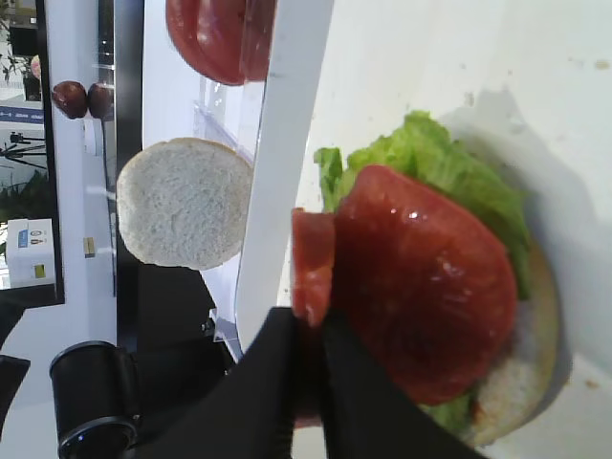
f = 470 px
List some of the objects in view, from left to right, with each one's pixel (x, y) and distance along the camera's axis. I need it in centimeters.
- white box: [30, 253]; 174.1 cm
- black cylindrical object: [94, 382]; 42.4 cm
- bread slice: [181, 202]; 27.5 cm
- red tomato: [207, 33]; 23.7 cm
- green lettuce leaf: [422, 149]; 13.2 cm
- red tomato slice: [428, 290]; 12.7 cm
- green lettuce leaf: [454, 415]; 14.1 cm
- bread slice: [519, 379]; 12.4 cm

